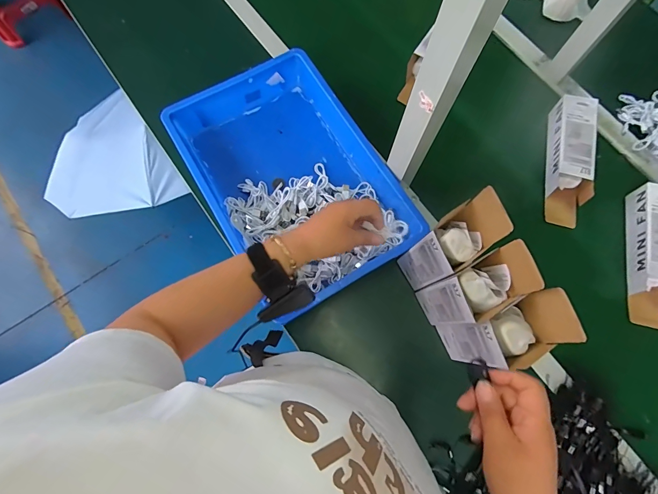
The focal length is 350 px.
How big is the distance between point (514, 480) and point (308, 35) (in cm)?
98.7

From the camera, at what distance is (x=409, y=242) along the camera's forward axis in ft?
1.830

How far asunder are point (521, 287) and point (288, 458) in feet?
1.142

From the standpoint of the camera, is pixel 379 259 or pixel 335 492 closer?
pixel 335 492

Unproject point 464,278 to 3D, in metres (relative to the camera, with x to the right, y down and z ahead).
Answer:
(0.174, 0.041, 0.450)

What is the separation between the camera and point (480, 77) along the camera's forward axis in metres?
0.843

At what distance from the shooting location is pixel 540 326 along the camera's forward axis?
16.63 inches

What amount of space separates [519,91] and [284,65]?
54.0cm

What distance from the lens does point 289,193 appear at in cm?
62.6

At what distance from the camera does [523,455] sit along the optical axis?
0.918 feet

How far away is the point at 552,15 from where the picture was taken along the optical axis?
0.771 m

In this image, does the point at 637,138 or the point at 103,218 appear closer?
the point at 637,138

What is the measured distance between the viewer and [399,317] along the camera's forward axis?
2.461 feet

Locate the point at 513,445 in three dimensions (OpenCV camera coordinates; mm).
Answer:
(151, 163, 286)

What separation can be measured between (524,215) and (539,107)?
262 mm

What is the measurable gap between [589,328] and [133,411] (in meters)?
0.777

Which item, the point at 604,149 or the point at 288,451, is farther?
the point at 604,149

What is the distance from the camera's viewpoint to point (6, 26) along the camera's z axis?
1.739m

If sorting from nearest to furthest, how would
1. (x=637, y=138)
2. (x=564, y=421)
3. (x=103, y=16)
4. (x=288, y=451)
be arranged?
(x=288, y=451) < (x=564, y=421) < (x=637, y=138) < (x=103, y=16)

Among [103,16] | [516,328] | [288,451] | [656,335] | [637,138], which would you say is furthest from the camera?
[103,16]

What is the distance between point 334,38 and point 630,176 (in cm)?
74.6

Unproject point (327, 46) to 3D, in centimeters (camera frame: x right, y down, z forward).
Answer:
(-0.5, -52.1, 90.7)

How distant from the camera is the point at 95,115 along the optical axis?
3.406ft
